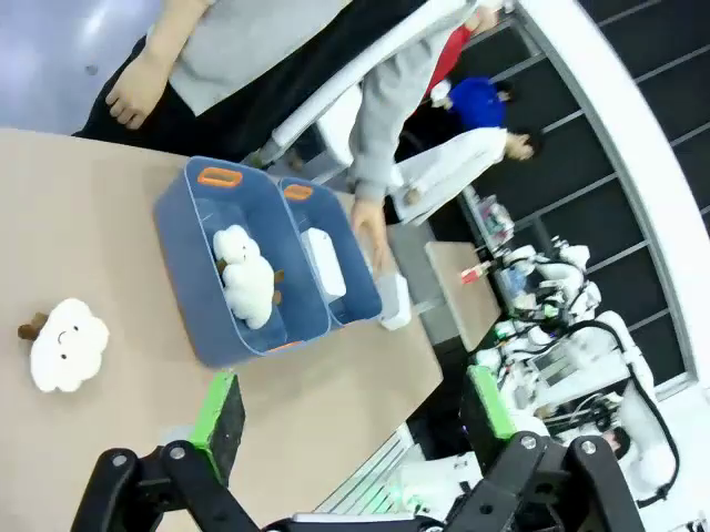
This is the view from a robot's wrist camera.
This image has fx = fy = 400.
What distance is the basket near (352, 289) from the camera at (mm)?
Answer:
807mm.
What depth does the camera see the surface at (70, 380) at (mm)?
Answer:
300mm.
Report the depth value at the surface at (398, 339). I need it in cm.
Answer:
99.5cm.
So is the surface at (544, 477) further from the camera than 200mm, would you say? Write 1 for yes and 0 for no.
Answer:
0
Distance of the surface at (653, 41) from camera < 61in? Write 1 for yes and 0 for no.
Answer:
0
